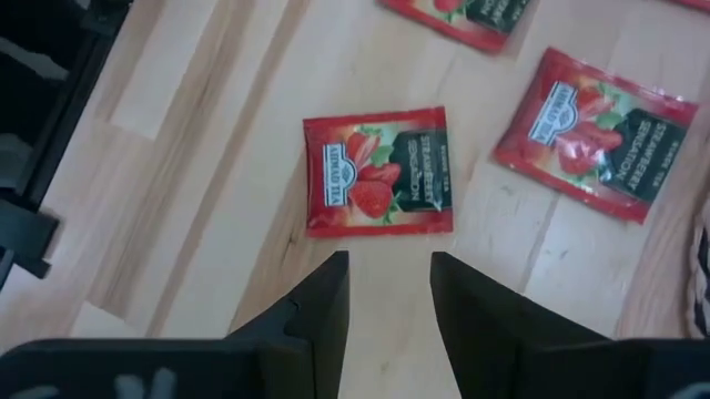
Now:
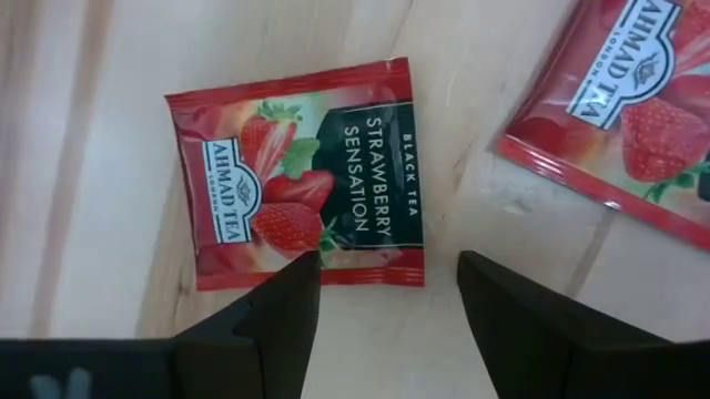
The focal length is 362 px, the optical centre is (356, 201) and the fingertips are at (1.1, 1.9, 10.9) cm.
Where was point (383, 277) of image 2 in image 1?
[427, 229]
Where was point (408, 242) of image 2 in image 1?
[443, 206]
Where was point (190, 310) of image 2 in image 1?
[295, 255]
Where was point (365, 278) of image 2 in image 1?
[416, 230]
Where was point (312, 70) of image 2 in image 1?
[390, 110]
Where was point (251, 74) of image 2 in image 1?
[355, 110]
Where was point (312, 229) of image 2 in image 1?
[385, 198]
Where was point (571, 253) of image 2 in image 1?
[537, 217]
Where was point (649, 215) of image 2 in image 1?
[575, 194]
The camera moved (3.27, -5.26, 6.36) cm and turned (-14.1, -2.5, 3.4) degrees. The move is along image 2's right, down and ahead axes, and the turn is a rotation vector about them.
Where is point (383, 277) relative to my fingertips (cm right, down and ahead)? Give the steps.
Same point in image 1: (427, 229)
Lens distortion: small
Without the rotation = (427, 229) rotated by (14.1, 2.5, -3.4) degrees = (444, 134)
Disparity in y = 134 - 277 = -143 px
Pixels from centre = 134 - 201 = -67 px
Depth = (focal length * move down - pixels from centre * move ahead) / disparity = (362 * (-5.26) - (-67) * 6.36) / (-143) = (-1904.12 - (-426.12)) / (-143) = -1478 / (-143) = 10.3 cm
Right of the camera = (x - centre x) * depth / focal length = (383 - 356) * 10.3 / 362 = 0.8 cm
Down from the camera = (y - centre y) * depth / focal length = (277 - 201) * 10.3 / 362 = 2.2 cm
Offset = (right, down, depth) - fingertips = (0.8, 2.2, 10.3) - (1.1, 1.9, 10.9) = (-0.3, 0.3, -0.6) cm
Between the fingers? yes
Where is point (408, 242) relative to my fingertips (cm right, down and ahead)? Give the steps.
Same point in image 1: (443, 206)
Lens distortion: small
Without the rotation = (443, 206) rotated by (14.1, 2.5, -3.4) degrees = (460, 109)
Disparity in y = 109 - 242 = -133 px
Pixels from centre = 109 - 201 = -92 px
Depth = (focal length * move down - pixels from centre * move ahead) / disparity = (362 * (-5.26) - (-92) * 6.36) / (-133) = (-1904.12 - (-585.12)) / (-133) = -1319 / (-133) = 9.9 cm
Right of the camera = (x - centre x) * depth / focal length = (408 - 356) * 9.9 / 362 = 1.4 cm
Down from the camera = (y - centre y) * depth / focal length = (242 - 201) * 9.9 / 362 = 1.1 cm
Offset = (right, down, depth) - fingertips = (1.4, 1.1, 9.9) - (1.1, 1.9, 10.9) = (0.3, -0.8, -1.0) cm
Between the fingers? maybe
